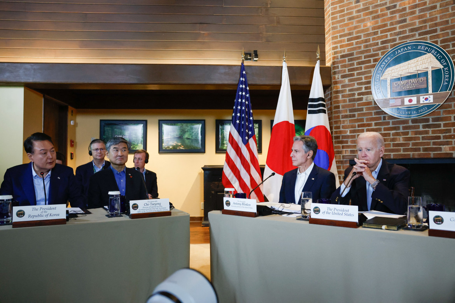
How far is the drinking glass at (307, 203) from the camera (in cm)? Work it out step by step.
Opposite edges: (306, 191), (306, 218)
Actual size across the view: about 16.7 cm
Size in pixels = 218 - 191 = 27 px
Focal length: about 290 px
Distance from the camera = focal length * actual size / size in pixels = 290 * 16.7 / 27 = 179.4 cm
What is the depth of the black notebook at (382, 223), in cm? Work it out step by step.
Opposite edges: (362, 223), (406, 223)
Actual size across the view: about 21.6 cm
Size in pixels = 406 - 362 = 44 px
Distance from the camera = focal length * actual size / size in pixels = 290 * 21.6 / 44 = 142.4 cm
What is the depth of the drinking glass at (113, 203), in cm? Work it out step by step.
Opposite edges: (114, 191), (114, 216)
Actual size across the view: about 16.8 cm
Size in pixels = 216 - 191 = 25 px
Distance from the camera = focal length * actual size / size in pixels = 290 * 16.8 / 25 = 194.9 cm
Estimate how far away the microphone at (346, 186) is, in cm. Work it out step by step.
Opposite edges: (355, 171), (340, 195)
Actual size across the view: about 19.9 cm
Size in pixels = sqrt((355 - 340)^2 + (195 - 171)^2) = 28 px
Distance from the camera = focal length * actual size / size in pixels = 290 * 19.9 / 28 = 206.1 cm
